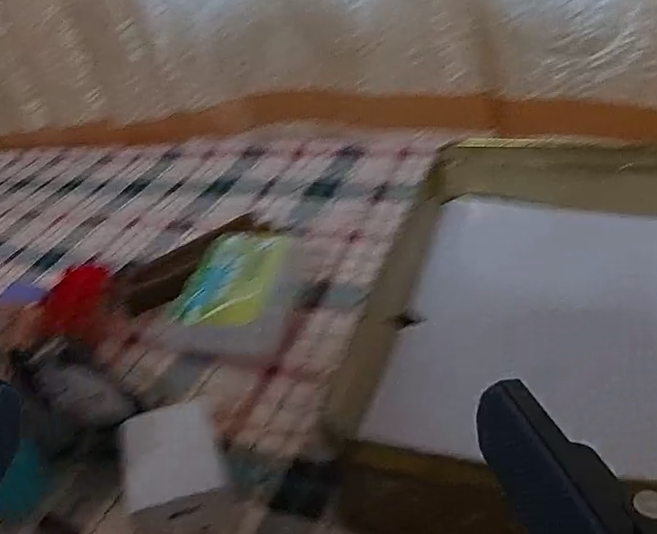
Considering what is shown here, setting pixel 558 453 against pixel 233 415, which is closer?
pixel 558 453

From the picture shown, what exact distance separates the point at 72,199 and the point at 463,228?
336 mm

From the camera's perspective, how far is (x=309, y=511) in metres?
0.185

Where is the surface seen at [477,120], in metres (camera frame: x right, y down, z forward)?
(0.114, -0.107, 0.394)

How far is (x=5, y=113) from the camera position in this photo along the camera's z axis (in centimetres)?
56.4

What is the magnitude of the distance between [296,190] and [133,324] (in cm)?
15.5

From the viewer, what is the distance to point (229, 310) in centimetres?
24.7

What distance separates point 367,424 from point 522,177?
0.163 metres

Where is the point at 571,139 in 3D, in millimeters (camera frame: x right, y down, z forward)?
(182, -89, 372)

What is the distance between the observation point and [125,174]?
0.469 metres

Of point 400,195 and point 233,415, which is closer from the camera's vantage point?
point 233,415

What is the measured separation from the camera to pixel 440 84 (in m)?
0.387

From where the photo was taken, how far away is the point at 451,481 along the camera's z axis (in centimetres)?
14.0

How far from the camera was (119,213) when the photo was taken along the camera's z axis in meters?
0.405

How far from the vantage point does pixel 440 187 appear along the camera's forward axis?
0.291 metres

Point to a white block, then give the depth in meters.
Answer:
[172,455], 0.188 meters

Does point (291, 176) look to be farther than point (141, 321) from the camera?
Yes

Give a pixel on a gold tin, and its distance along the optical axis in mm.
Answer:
[647,324], 218 mm

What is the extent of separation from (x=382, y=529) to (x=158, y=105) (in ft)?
1.403
